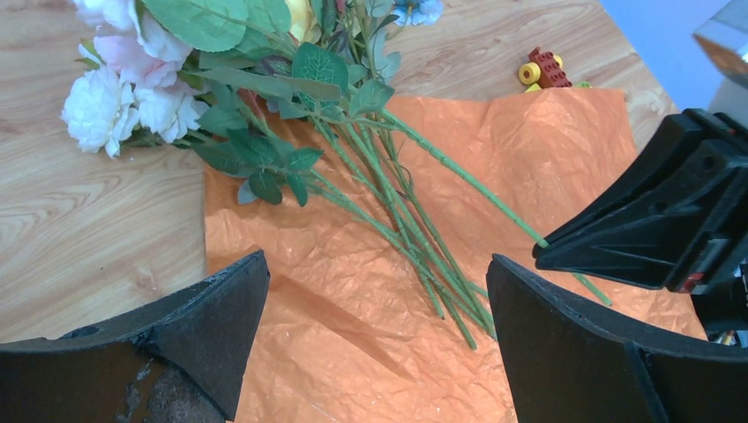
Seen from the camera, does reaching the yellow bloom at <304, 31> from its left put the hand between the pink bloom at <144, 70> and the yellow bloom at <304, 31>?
yes
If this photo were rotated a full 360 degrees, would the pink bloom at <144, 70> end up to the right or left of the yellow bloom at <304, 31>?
left
